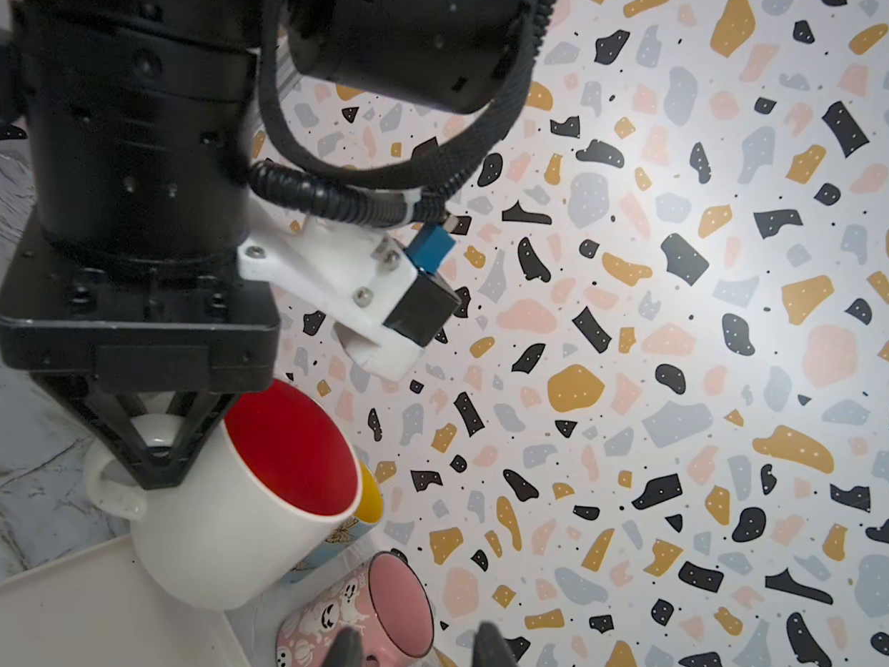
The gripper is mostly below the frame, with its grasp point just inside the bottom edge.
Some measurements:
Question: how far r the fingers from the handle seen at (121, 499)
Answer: about 7 inches

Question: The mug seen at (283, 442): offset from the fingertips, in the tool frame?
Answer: left: 3 inches, then down: 3 inches, then forward: 7 inches

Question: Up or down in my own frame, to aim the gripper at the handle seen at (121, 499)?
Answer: down

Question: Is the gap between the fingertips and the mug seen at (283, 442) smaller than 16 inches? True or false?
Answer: true

